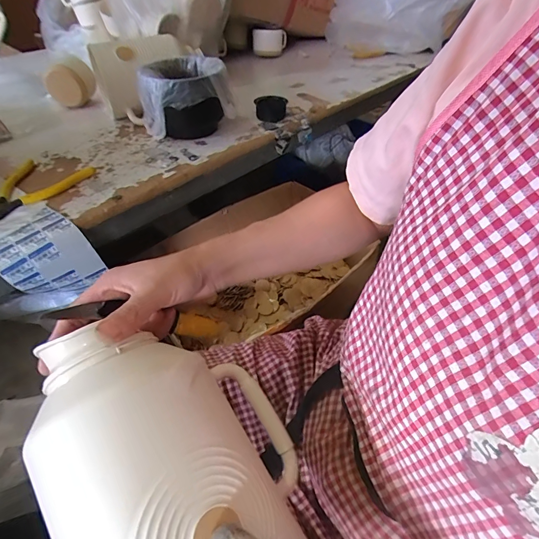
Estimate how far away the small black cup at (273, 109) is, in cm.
75.3
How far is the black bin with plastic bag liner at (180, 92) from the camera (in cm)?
67.7
